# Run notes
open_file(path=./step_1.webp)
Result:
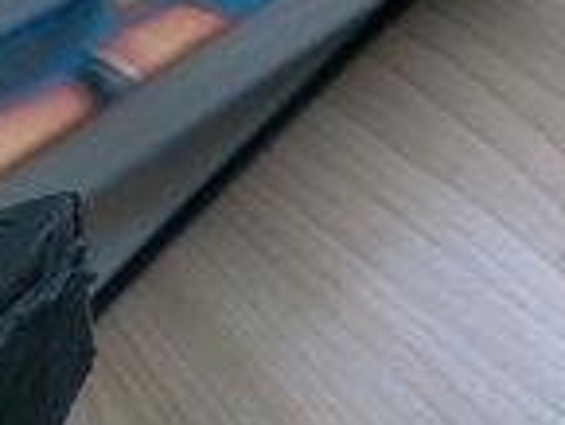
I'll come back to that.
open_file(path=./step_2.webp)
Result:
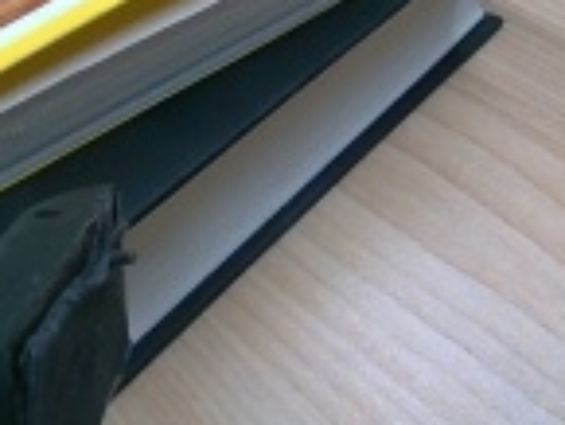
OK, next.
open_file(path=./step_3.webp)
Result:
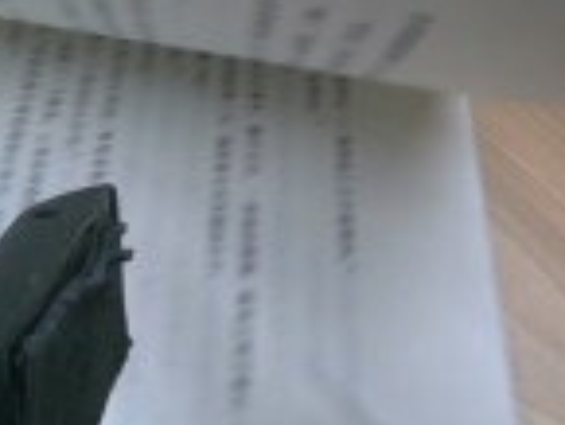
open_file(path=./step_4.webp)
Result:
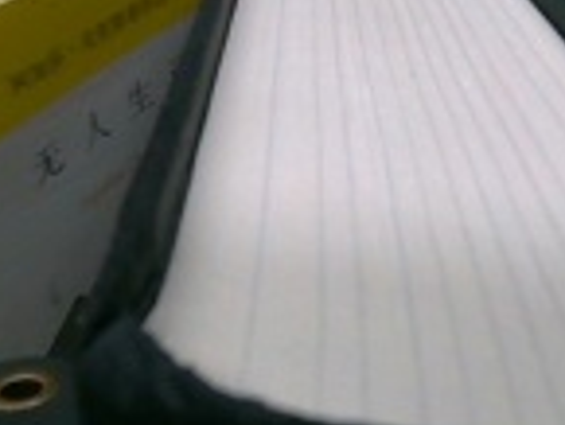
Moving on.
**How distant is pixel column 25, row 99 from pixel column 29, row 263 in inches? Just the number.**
1.1

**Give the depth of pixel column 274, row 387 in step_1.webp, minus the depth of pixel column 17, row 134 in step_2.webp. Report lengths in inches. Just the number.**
1.4

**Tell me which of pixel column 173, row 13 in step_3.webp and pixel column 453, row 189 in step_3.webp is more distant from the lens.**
pixel column 453, row 189 in step_3.webp

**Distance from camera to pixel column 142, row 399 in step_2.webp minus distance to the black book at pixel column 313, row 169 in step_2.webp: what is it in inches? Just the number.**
-1.2

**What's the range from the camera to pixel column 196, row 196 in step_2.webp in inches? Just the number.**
6.4

